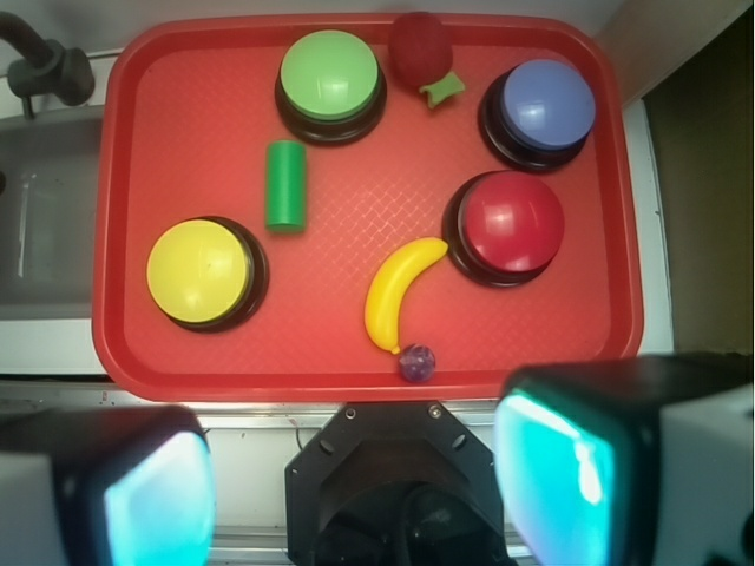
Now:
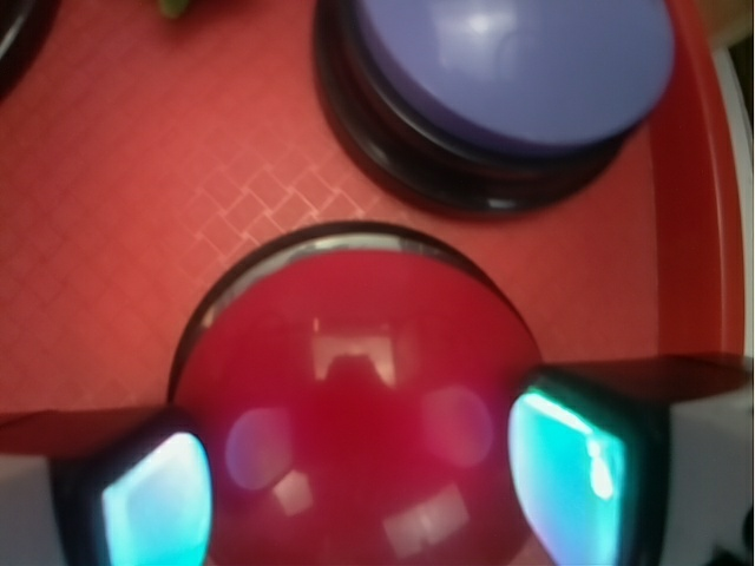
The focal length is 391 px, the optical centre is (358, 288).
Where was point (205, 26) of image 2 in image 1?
[440, 112]
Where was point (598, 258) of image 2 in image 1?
[579, 187]
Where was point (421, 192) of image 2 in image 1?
[516, 163]
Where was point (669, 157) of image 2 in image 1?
[604, 150]
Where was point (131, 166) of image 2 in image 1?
[421, 157]
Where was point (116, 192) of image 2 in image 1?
[416, 165]
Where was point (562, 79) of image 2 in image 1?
[557, 128]
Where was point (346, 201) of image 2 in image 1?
[489, 168]
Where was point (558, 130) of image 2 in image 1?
[556, 142]
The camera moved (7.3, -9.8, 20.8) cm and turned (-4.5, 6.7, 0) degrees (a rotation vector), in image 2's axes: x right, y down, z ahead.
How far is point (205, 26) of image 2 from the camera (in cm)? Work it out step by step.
In image 1: (440, 112)
Lens distortion: too large to triangulate
Depth by eye ≈ 10.0 cm
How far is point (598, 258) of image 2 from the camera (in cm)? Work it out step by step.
In image 1: (579, 187)
Lens distortion: too large to triangulate
Depth by eye ≈ 11.1 cm
